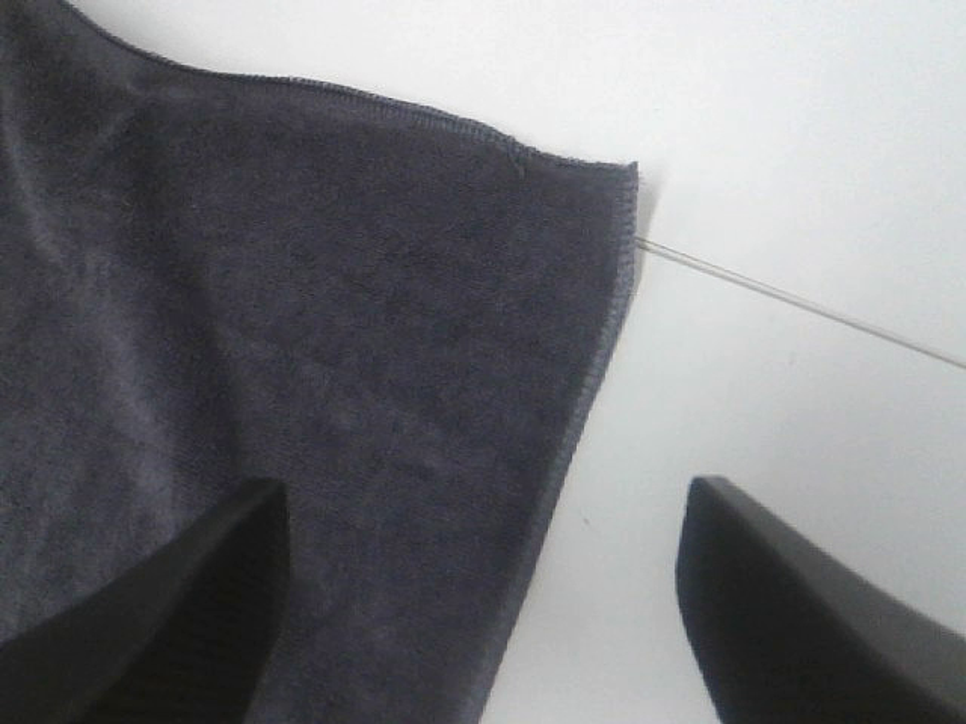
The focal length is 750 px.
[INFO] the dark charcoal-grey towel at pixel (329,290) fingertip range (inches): 5.7
